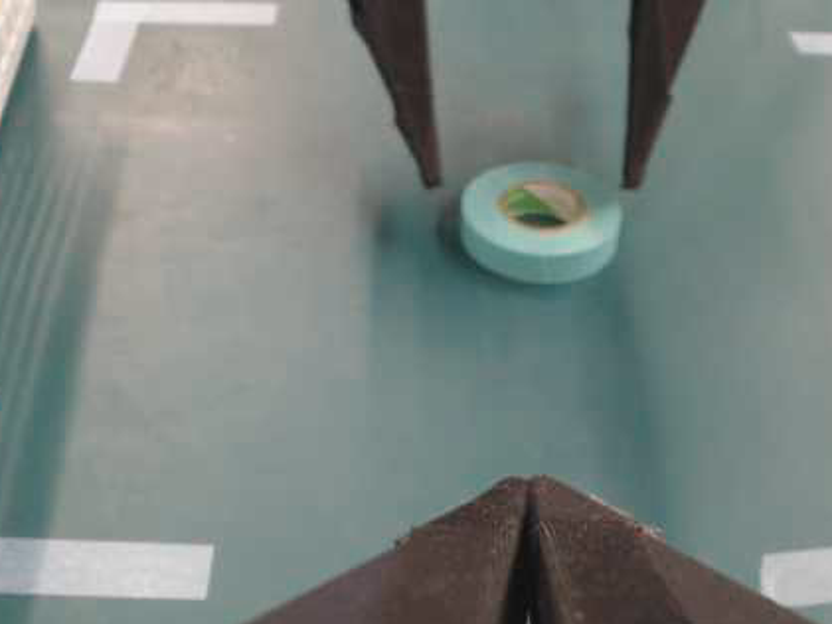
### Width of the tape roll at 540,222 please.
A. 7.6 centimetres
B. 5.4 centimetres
B

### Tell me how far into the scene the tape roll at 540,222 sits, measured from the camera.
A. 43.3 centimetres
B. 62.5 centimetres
A

